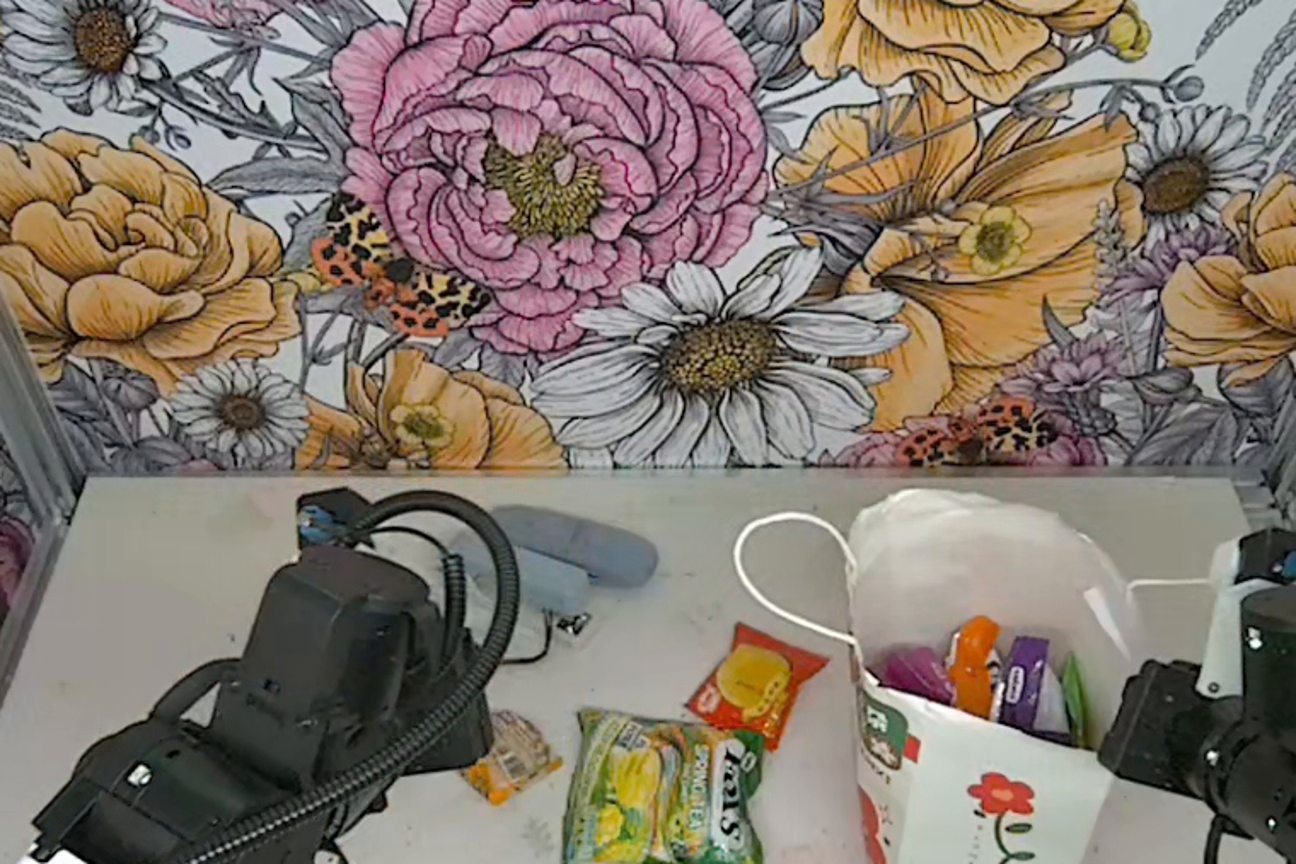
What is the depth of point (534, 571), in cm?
109.8
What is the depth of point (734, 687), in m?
1.069
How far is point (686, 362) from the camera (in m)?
1.174
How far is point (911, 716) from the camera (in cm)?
76.6
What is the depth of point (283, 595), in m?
0.514
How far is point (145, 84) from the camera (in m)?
0.962
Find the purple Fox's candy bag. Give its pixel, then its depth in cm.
(1020, 675), 85.7 cm
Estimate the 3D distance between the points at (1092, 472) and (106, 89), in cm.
94.3
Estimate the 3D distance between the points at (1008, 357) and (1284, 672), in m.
0.656
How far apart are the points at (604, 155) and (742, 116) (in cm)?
11.0
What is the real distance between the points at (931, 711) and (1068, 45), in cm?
53.6
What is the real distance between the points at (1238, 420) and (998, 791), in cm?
65.7
